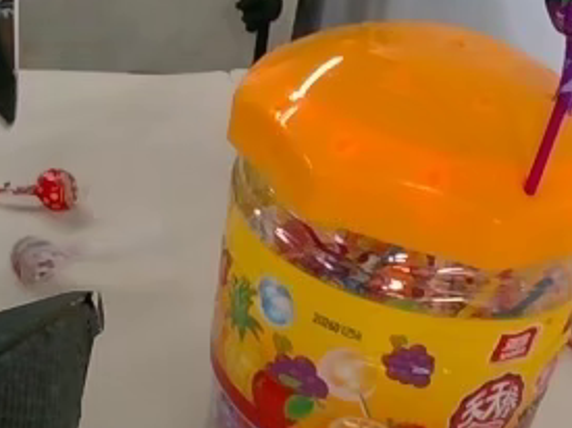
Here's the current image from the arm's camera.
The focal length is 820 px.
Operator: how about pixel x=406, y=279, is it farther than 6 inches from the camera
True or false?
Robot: true
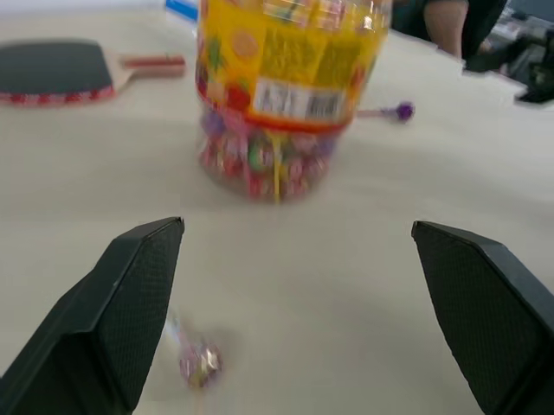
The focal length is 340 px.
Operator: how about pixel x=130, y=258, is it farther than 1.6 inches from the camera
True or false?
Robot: true
